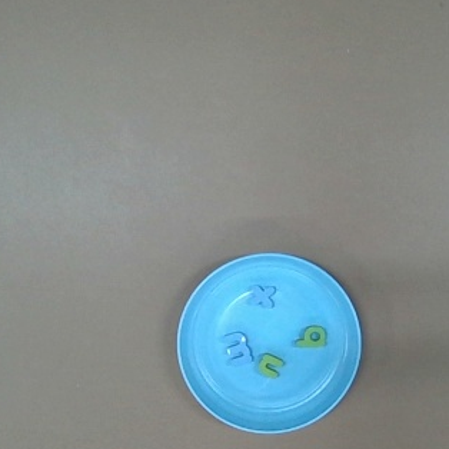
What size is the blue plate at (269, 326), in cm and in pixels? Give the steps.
Actual size ≈ 20.0 cm
Edges: (178, 343), (361, 343)
Size in pixels = 361 − 178 = 183 px
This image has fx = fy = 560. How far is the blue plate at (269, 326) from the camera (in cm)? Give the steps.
Distance = focal length × actual size / size in pixels = 560 × 20.0 / 183 = 61.2 cm
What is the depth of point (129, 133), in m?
0.600
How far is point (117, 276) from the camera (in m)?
0.618
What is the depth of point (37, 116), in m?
0.596
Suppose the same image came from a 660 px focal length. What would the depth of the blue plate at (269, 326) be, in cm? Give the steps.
Distance = focal length × actual size / size in pixels = 660 × 20.0 / 183 = 72.1 cm
